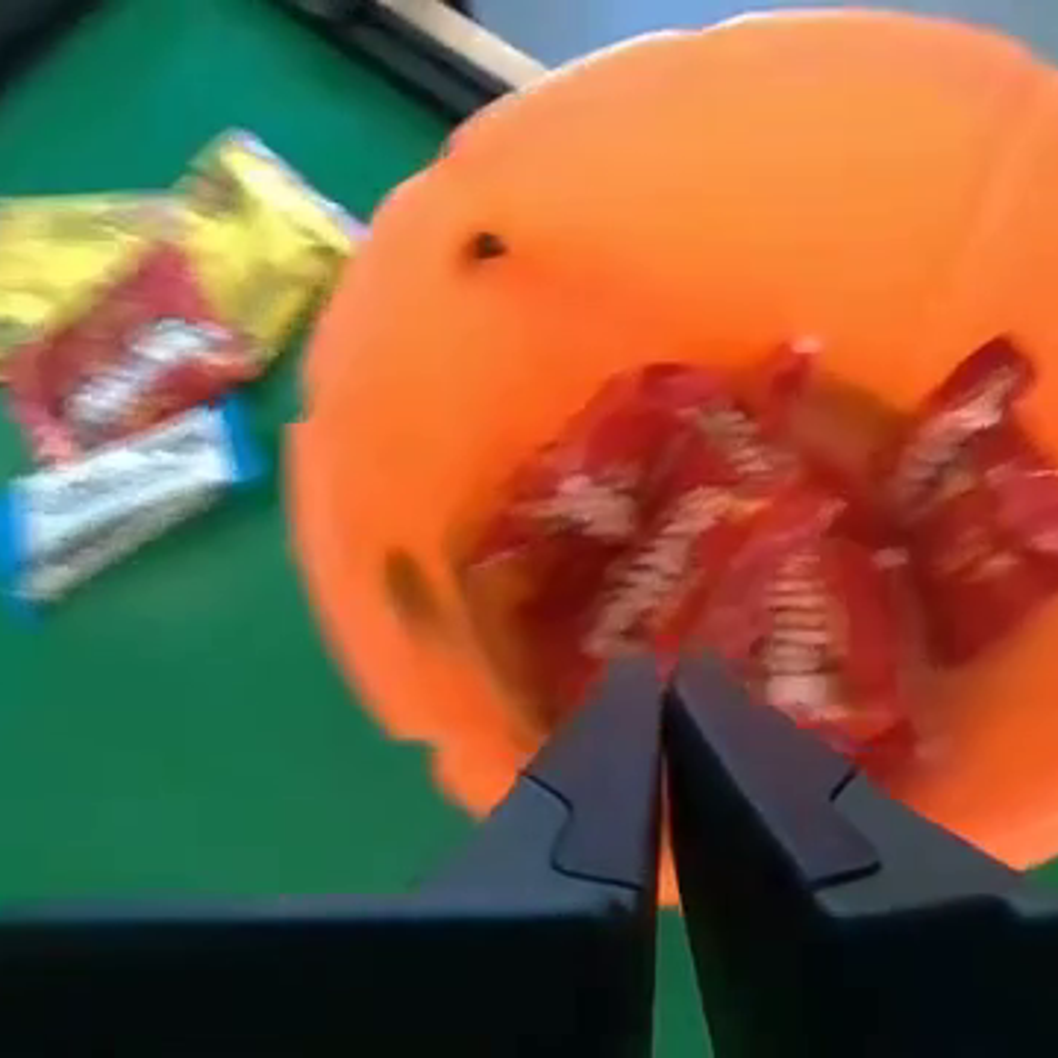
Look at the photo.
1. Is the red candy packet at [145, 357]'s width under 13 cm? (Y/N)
Y.
